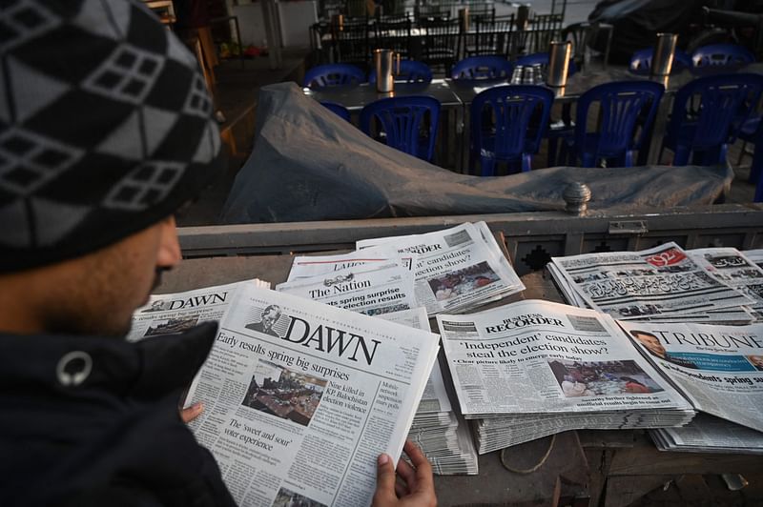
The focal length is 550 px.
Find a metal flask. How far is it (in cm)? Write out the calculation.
Location: (558, 63)
Edges: (555, 87), (562, 41)
Size in the image = √((562 - 555)² + (87 - 41)²) = 47 px
Physical size ≈ 22.2 cm
Distance from the camera = focal length × physical size / size in the image = 550 × 22.2 / 47 = 259.8 cm
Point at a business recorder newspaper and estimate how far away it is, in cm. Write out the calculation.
Location: (547, 363)
Edges: (444, 348), (687, 401)
Size in the image = √((687 - 444)² + (401 - 348)²) = 249 px
Physical size ≈ 36.7 cm
Distance from the camera = focal length × physical size / size in the image = 550 × 36.7 / 249 = 81.1 cm
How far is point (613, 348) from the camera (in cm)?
85.5
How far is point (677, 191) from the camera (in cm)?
125.0
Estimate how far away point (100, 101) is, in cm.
42.7
